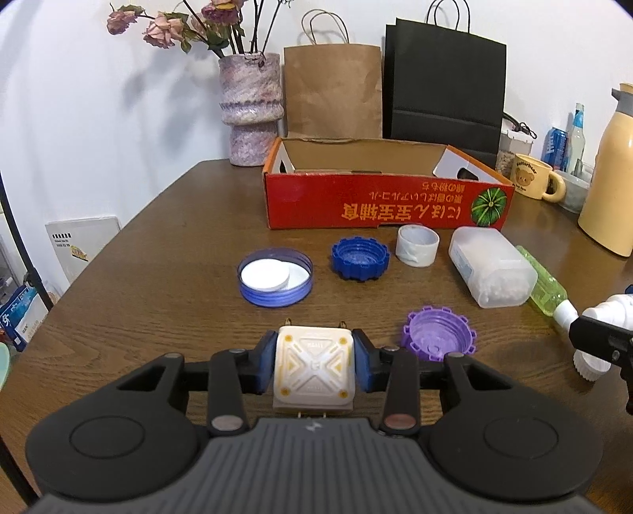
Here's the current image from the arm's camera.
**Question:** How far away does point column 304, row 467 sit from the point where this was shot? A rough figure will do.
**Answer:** 2 inches.

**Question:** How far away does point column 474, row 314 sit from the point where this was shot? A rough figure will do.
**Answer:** 9 inches.

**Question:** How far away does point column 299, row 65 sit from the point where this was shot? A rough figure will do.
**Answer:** 21 inches.

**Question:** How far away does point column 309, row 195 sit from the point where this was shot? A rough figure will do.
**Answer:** 13 inches.

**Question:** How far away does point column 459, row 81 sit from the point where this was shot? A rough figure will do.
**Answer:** 19 inches.

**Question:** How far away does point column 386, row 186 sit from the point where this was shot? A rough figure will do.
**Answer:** 13 inches.

